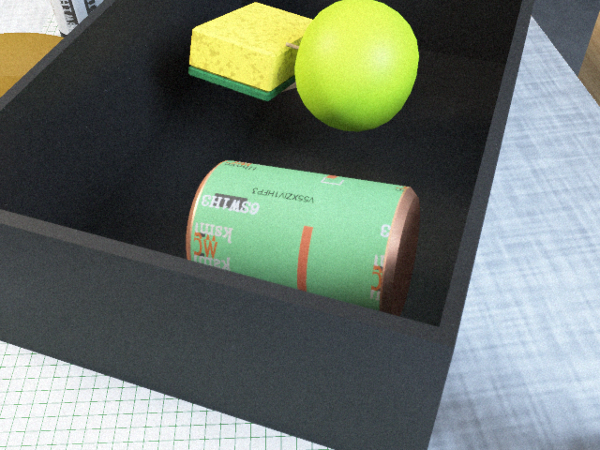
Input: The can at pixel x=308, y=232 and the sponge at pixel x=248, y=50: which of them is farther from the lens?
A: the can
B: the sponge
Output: B
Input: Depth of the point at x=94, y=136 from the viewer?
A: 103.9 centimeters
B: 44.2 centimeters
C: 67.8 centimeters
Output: B
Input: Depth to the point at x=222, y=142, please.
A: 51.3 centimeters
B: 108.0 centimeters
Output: A
